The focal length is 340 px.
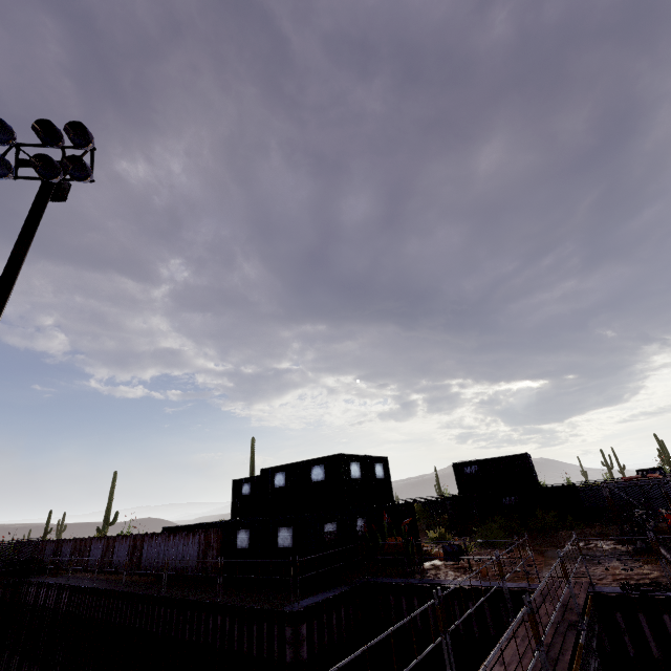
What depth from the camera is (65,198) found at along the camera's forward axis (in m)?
8.84

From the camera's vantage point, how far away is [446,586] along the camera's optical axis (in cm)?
1181

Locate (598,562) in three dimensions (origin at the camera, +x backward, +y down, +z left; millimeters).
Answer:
(-12570, 8505, -9840)

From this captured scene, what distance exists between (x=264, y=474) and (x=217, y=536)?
3886 mm

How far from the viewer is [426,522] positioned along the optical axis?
29.4 metres

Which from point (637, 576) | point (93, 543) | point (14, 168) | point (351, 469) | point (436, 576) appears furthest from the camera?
point (93, 543)

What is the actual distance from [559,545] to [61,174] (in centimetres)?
2561

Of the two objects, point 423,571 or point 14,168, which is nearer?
point 14,168

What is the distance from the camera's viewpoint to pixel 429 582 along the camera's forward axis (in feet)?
40.9

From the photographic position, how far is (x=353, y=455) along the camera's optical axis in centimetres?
1809

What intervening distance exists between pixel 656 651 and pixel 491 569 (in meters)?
5.09

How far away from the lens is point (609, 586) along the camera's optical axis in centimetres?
1002

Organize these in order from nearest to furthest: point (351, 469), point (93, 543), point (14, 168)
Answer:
point (14, 168) < point (351, 469) < point (93, 543)

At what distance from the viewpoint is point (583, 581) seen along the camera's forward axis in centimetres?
1072

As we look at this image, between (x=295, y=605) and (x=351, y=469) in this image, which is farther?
(x=351, y=469)

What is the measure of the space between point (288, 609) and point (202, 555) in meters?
8.82

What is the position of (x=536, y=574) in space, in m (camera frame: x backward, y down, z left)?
(-12.05, 8.56, -7.21)

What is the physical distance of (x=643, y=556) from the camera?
40.9ft

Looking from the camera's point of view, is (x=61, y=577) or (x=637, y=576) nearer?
(x=637, y=576)

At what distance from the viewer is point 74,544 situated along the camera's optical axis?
27031mm

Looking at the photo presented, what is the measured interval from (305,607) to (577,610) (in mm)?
7809

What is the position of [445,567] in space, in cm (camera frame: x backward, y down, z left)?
(-1460, 1011, -477)

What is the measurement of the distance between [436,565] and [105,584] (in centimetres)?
1877
